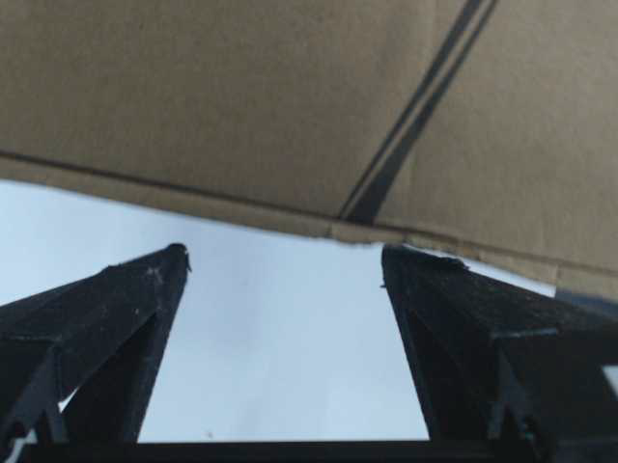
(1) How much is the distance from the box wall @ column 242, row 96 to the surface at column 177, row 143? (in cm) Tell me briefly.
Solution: Around 1.8 centimeters.
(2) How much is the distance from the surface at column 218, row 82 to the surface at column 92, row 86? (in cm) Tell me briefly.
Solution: Around 2.7 centimeters.
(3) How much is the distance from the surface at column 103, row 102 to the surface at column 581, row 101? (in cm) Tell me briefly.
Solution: Around 9.3 centimeters.
